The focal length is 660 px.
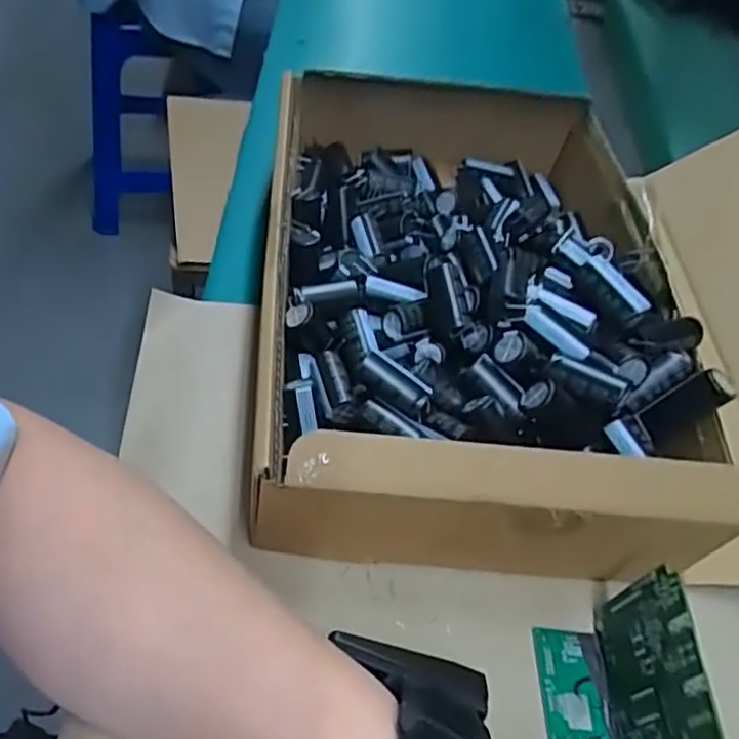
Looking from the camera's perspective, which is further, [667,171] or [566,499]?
[667,171]

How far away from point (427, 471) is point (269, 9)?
3.861 feet

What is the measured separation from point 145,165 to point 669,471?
1501 millimetres

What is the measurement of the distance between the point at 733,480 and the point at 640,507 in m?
0.042

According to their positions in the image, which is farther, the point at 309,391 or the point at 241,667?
the point at 309,391

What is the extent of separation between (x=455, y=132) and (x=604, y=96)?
29.7cm

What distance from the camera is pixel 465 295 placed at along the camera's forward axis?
0.364m

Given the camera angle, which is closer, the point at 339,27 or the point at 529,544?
the point at 529,544

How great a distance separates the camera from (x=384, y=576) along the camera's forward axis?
0.325 meters

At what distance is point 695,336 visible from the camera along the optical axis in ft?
1.238

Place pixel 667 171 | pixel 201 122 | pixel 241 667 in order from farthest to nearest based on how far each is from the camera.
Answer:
1. pixel 201 122
2. pixel 667 171
3. pixel 241 667

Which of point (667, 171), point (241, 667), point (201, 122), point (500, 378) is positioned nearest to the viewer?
point (241, 667)

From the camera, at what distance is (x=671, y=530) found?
0.311 m

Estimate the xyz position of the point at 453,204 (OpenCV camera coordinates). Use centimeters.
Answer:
(5.1, -10.5, 48.2)

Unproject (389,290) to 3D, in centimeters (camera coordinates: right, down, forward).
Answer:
(0.8, -4.1, 38.6)

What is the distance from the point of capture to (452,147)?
0.543 metres

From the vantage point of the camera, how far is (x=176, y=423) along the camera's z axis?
366mm

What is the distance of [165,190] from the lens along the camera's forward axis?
4.952 feet

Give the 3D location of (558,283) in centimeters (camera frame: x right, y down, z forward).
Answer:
(9.4, -4.1, 38.0)

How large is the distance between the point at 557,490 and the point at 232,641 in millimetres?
152

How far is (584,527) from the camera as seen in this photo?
307 millimetres

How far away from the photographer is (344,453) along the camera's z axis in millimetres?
278

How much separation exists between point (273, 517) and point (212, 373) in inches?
4.86
